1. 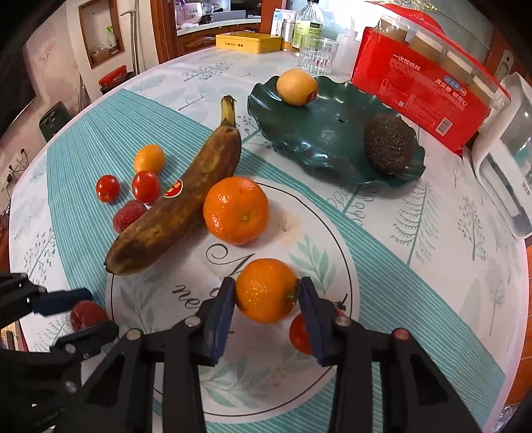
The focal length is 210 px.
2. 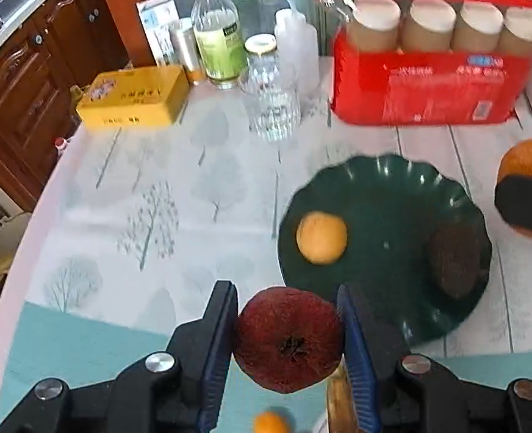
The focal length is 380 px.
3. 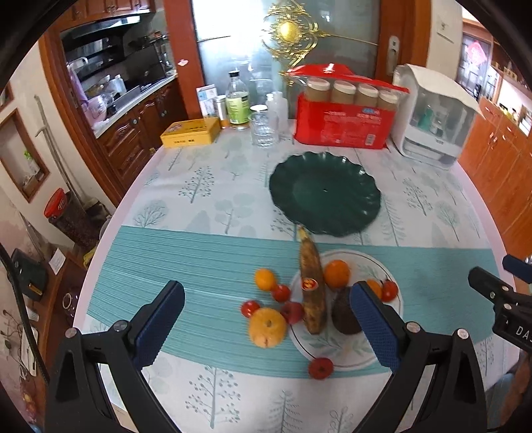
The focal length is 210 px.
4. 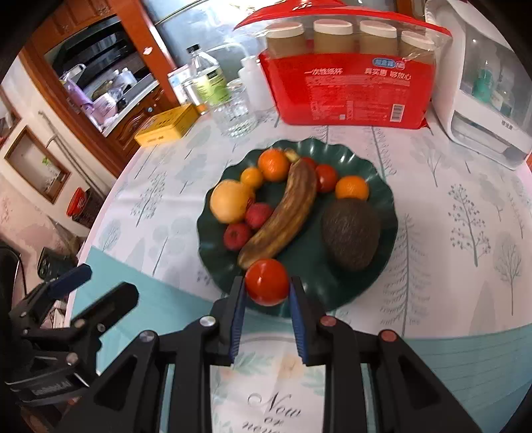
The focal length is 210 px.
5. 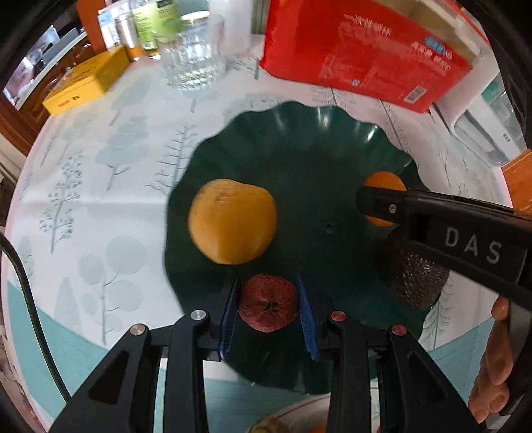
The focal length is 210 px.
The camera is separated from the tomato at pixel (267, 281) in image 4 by 109 mm.
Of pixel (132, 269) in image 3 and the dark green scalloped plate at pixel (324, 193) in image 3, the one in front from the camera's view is pixel (132, 269) in image 3.
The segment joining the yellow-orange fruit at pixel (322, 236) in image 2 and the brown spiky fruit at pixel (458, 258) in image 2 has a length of 143 mm.
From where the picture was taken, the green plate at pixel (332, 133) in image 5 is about 173 mm away.
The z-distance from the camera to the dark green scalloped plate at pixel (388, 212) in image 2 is 435 mm.
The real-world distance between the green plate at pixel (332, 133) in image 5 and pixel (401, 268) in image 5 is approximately 133 mm.
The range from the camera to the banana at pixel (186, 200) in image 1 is 132 mm.
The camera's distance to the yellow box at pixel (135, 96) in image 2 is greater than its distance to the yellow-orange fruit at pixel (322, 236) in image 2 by 180 mm.
